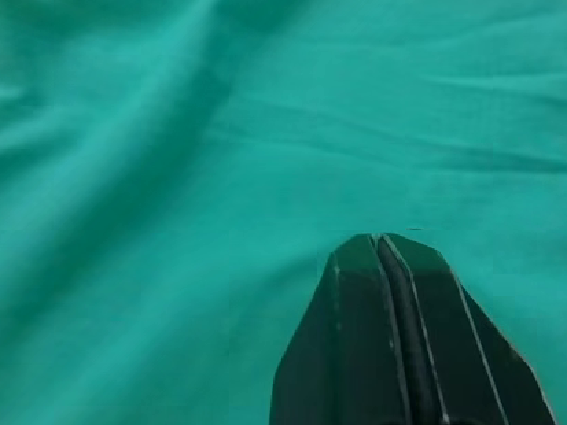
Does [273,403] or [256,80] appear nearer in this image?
[273,403]

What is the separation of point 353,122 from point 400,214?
22 mm

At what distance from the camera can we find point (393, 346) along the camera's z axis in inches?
2.55

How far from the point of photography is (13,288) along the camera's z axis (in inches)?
3.87

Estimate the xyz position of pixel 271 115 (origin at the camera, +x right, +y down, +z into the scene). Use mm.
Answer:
(-2, -20, 113)

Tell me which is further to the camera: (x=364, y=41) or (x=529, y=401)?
(x=364, y=41)

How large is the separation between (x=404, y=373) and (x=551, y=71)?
0.07 m

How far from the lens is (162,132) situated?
10.9 cm

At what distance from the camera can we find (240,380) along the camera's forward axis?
3.61 inches

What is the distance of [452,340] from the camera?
64 millimetres

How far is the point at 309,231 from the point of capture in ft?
0.34

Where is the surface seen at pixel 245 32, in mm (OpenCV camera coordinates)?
(-8, -39, 118)

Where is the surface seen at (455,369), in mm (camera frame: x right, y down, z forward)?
(20, 18, 61)

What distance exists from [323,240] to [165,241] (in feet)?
0.10

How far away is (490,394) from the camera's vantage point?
59mm

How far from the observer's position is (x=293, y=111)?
113mm

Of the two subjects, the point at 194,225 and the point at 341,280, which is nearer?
the point at 341,280

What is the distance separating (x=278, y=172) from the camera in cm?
11.0

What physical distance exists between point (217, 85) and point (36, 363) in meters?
0.06
